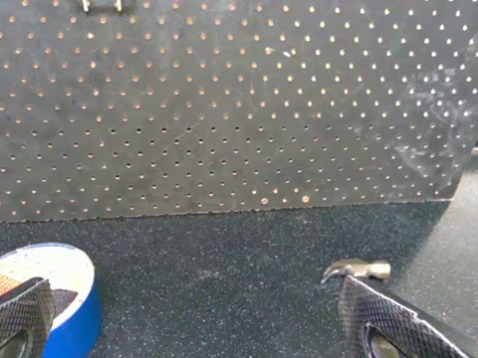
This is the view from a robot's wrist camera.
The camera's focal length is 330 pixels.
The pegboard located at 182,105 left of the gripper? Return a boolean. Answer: true
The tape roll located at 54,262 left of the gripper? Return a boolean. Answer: true
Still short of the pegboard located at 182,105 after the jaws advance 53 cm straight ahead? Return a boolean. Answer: false
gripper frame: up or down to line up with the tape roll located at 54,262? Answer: down
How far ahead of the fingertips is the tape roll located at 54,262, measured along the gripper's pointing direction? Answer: about 13.0 cm
